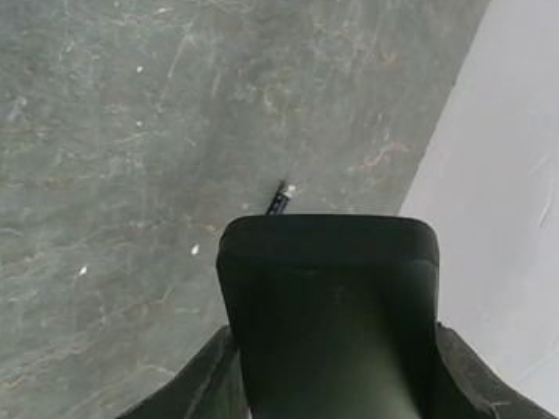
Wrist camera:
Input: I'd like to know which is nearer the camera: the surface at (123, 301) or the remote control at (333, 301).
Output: The remote control at (333, 301), by the look of it.
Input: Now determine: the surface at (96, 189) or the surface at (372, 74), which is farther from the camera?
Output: The surface at (372, 74) is farther.
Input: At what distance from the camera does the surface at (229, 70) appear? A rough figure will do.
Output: Depth: 376 mm.
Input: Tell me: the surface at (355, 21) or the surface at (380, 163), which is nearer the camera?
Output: That would be the surface at (355, 21).
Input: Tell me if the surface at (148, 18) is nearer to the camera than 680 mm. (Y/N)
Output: Y.
